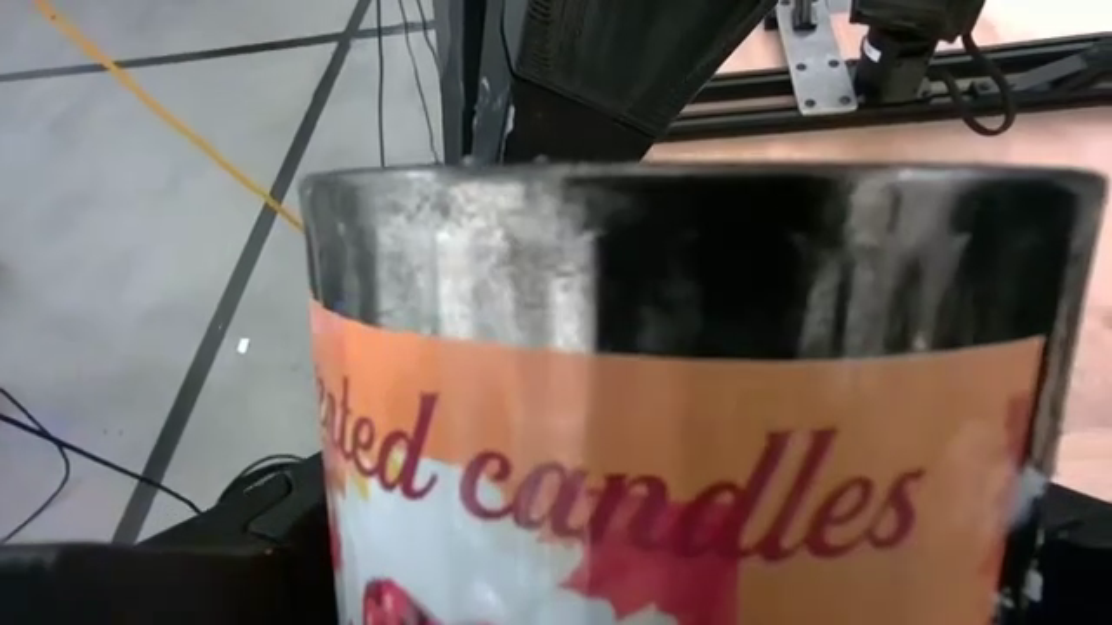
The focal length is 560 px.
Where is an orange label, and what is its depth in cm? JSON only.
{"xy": [678, 436], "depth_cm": 4.2}
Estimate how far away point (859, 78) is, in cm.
50.9
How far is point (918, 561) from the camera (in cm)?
4.4
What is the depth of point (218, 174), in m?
2.106
